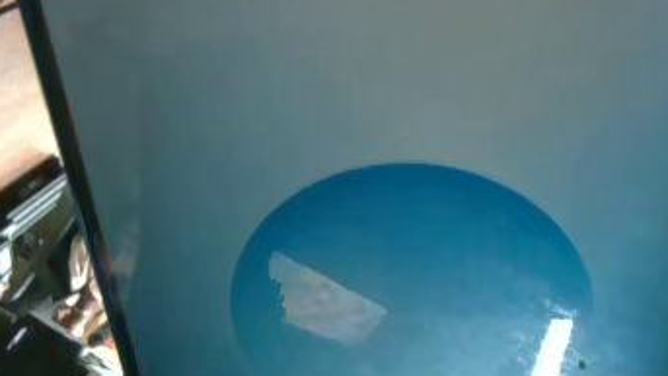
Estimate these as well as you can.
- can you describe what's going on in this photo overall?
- most of the view is a smooth grey-blue surface with a big blue rounded shape on it, and there are a pale angular patch and a bright white glare on the blue part. a dark edge runs down the left, and past it there's a blurry jumble of items with a light tan area above.
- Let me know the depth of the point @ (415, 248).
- 7.7 centimeters
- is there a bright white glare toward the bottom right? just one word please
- yes
